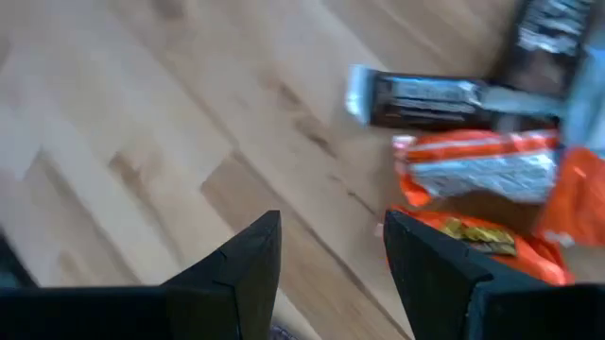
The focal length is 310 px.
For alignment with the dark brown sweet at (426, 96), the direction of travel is right.
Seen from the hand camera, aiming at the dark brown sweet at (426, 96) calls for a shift up.
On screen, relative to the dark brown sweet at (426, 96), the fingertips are lower.
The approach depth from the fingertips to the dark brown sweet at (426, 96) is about 4.8 cm.
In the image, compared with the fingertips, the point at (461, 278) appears lower.
